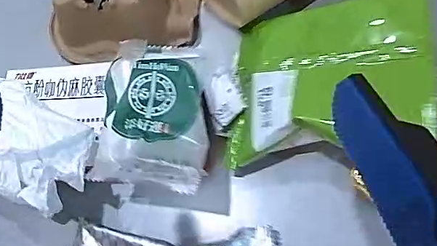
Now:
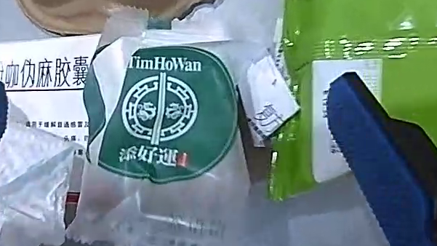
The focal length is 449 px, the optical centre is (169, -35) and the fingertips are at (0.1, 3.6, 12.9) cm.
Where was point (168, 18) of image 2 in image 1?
[160, 47]
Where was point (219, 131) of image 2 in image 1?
[187, 106]
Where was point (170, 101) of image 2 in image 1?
[158, 89]
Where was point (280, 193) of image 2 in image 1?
[232, 164]
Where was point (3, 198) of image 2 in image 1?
[42, 158]
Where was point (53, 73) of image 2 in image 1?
[80, 87]
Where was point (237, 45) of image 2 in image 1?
[204, 61]
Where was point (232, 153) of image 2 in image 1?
[195, 122]
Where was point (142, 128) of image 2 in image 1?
[140, 105]
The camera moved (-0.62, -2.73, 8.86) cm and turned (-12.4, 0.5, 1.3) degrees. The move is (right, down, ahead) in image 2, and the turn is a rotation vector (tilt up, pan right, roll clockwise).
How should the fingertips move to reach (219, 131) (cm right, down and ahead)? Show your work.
In image 1: (187, 106)
Lens distortion: large, but it has little effect on this depth
With the camera's turn undone = (187, 106) rotated by (12.4, -0.5, -1.3) degrees = (184, 4)
Parallax in y = 4 - 131 = -127 px
Pixels from centre = 4 - (-35) = 39 px
Depth = (focal length * move down - pixels from centre * move ahead) / parallax = (449 * (-2.73) - 39 * 8.86) / (-127) = (-1225.77 - 345.54) / (-127) = -1571.31 / (-127) = 12.4 cm
Right of the camera ≈ 1.5 cm
Down from the camera ≈ 4.8 cm
From the fingertips = (right, down, depth) - fingertips = (1.5, 4.8, 12.4) - (0.1, 3.6, 12.9) = (1.4, 1.2, -0.5) cm
Between the fingers? maybe
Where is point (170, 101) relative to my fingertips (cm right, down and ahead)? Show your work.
In image 1: (158, 89)
Lens distortion: small
With the camera's turn undone = (158, 89) rotated by (12.4, -0.5, -1.3) degrees = (156, -11)
Parallax in y = -11 - 101 = -112 px
Pixels from centre = -11 - (-35) = 24 px
Depth = (focal length * move down - pixels from centre * move ahead) / parallax = (449 * (-2.73) - 24 * 8.86) / (-112) = (-1225.77 - 212.64) / (-112) = -1438.41 / (-112) = 12.8 cm
Right of the camera ≈ 0.0 cm
Down from the camera ≈ 4.1 cm
From the fingertips = (right, down, depth) - fingertips = (0.0, 4.1, 12.8) - (0.1, 3.6, 12.9) = (-0.1, 0.5, -0.1) cm
Between the fingers? yes
